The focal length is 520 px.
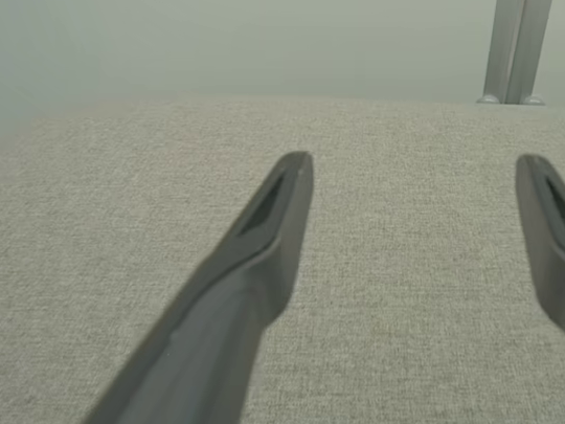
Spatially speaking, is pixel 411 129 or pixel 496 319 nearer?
pixel 496 319

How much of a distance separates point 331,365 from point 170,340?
16.7 cm

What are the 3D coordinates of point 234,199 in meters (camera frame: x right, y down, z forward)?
(-0.028, -0.008, 0.326)

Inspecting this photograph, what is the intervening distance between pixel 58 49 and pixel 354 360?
71.6cm

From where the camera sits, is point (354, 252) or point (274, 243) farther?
point (354, 252)

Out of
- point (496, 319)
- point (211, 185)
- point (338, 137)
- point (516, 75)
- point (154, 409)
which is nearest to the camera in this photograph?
point (154, 409)

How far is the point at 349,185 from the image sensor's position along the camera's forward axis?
0.325 metres

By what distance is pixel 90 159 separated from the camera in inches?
15.24

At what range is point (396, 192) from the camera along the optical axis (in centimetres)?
31.4

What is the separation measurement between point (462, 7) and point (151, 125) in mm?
457

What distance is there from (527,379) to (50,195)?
0.979ft

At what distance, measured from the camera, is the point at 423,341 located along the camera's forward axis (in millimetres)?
230

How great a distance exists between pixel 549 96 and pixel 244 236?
2.474 feet

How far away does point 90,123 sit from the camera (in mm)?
439

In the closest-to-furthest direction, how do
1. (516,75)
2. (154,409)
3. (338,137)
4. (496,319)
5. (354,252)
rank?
(154,409) → (496,319) → (354,252) → (338,137) → (516,75)

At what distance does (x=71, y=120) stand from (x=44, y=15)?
1.291ft

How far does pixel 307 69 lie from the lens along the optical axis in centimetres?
73.5

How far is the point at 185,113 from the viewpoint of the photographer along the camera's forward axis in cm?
44.0

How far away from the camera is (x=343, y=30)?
689mm

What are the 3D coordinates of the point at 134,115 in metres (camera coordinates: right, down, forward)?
(-0.119, -0.081, 0.445)

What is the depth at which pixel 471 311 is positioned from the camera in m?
0.238

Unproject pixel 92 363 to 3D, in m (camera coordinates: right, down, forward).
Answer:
(-0.079, 0.064, 0.248)

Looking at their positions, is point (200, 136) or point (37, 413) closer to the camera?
point (37, 413)
